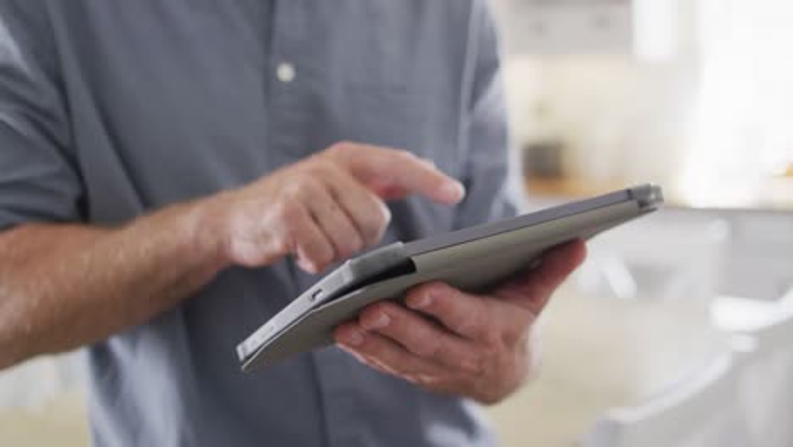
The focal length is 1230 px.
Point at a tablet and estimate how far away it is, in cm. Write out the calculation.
Pixel: (438, 263)
Edges: (238, 347), (658, 188)
Apparent size = sqrt((658 - 238)**2 + (347 - 188)**2) = 449 px
True size ~ 24.0 cm
Distance = focal length * true size / apparent size = 1230 * 24.0 / 449 = 65.7 cm
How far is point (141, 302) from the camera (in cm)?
78.9
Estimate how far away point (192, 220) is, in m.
0.76
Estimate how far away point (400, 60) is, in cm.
94.3
